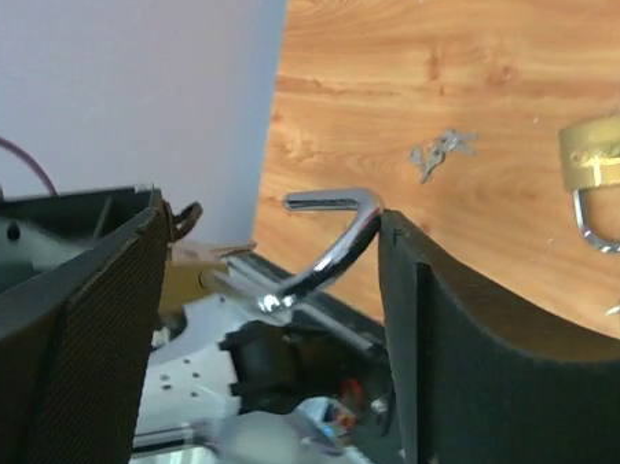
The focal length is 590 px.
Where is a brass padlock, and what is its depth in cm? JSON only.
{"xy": [604, 143], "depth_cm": 44.1}
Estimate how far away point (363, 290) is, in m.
0.674
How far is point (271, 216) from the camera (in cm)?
86.0
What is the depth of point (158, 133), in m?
0.850
